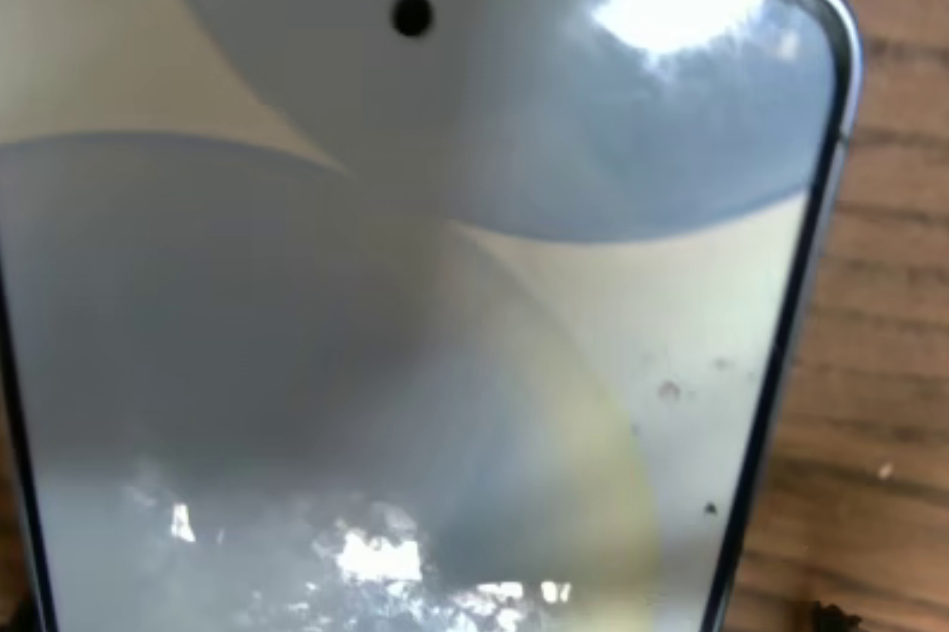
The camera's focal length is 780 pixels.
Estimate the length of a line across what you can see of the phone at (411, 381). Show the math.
True size ~ 8.0 cm
Edge pixels: (1, 381), (778, 381)
Size in the image = 778 - 1 = 777 px
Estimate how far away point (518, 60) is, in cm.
6.7
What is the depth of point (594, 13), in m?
0.066
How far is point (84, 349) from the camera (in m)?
0.077
